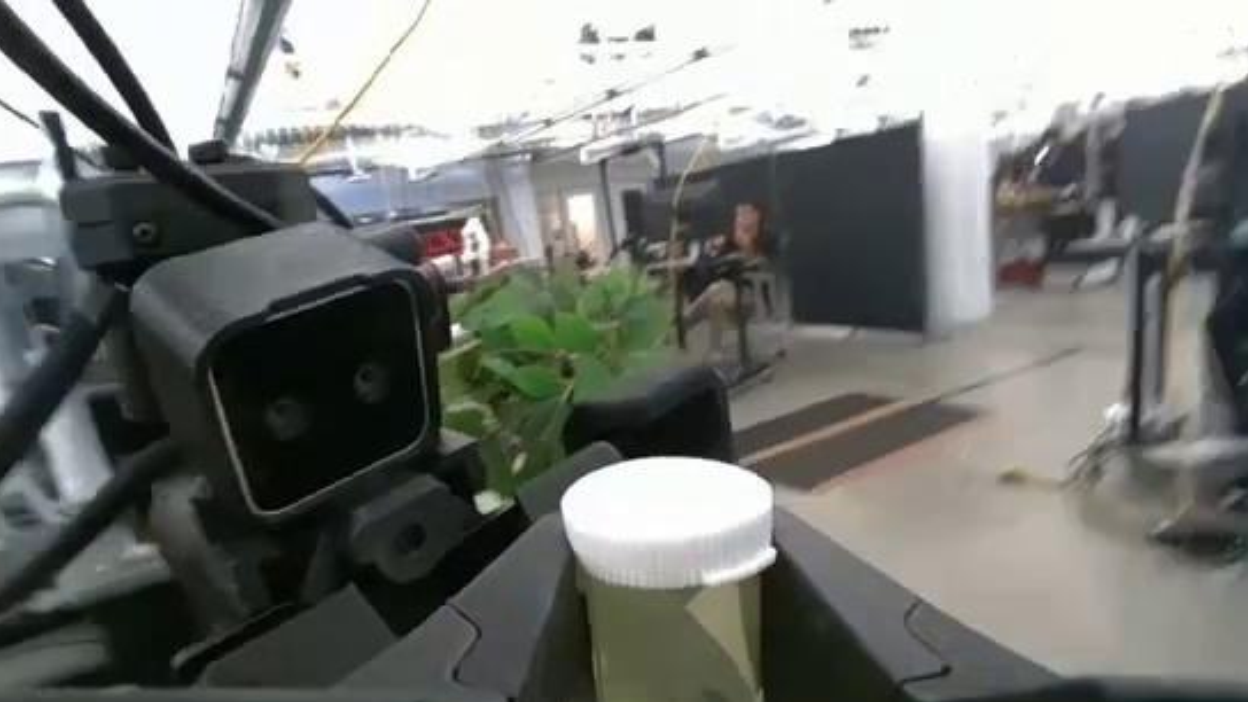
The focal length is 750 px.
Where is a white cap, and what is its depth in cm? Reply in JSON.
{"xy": [668, 517], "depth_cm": 8.9}
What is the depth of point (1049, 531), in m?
2.695
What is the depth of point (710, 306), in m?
4.802
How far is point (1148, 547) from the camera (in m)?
2.498
